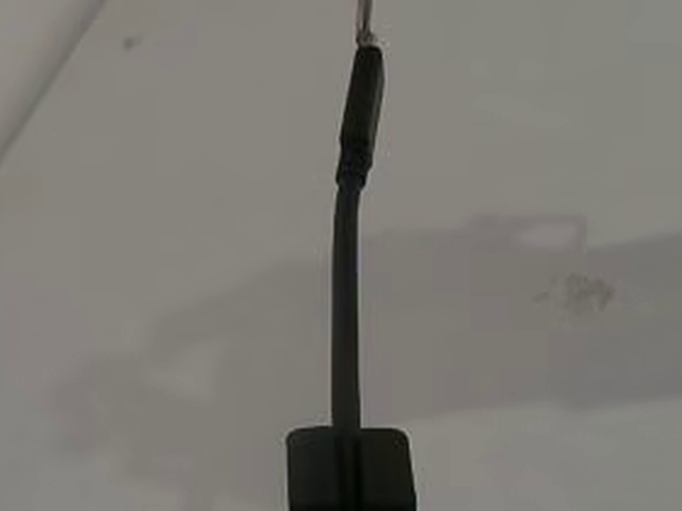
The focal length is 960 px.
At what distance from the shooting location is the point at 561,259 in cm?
40.1

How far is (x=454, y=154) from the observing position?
1.475 ft

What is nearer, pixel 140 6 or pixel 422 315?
pixel 422 315

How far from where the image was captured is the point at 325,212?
43.5 cm

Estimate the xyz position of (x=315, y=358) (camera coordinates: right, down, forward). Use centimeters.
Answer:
(-1.0, 4.2, 38.3)

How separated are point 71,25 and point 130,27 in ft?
0.17

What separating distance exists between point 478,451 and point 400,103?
195mm

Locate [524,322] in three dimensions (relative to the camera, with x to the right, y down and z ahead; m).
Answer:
(0.073, 0.027, 0.383)

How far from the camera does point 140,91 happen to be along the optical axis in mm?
517

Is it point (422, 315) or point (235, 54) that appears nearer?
point (422, 315)

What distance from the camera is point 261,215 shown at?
44.0 cm

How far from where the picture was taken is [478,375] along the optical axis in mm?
369

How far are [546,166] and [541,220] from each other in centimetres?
3.2

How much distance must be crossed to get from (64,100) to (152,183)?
0.321 ft

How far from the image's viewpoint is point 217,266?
42.3 centimetres

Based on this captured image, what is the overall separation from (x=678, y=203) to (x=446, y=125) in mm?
112

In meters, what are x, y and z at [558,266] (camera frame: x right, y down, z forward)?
(0.090, 0.005, 0.400)

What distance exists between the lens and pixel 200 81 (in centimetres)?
51.3

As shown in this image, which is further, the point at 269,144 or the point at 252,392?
the point at 269,144

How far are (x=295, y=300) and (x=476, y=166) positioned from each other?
106mm

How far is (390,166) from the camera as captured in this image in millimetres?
448
